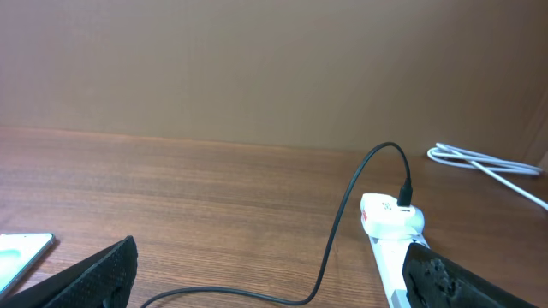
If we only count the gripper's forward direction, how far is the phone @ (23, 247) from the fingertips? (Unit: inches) The phone @ (23, 247): 6.8 inches.
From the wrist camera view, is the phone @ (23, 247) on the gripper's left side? yes
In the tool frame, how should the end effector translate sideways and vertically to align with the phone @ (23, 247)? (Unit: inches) You'd move 11.4 inches left and 6.4 inches down.
